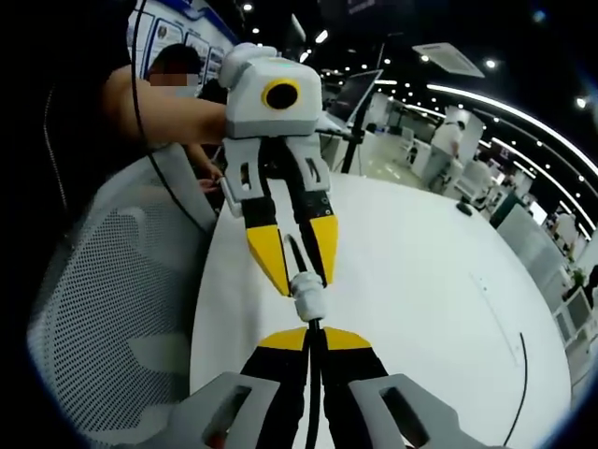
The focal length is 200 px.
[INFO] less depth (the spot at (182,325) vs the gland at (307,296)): the gland at (307,296)
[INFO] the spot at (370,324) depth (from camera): 24.3 cm
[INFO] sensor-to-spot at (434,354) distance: 20.6 cm
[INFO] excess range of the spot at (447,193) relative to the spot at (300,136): 292.2 cm
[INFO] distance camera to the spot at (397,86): 407.8 cm
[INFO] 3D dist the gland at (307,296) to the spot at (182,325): 19.1 cm
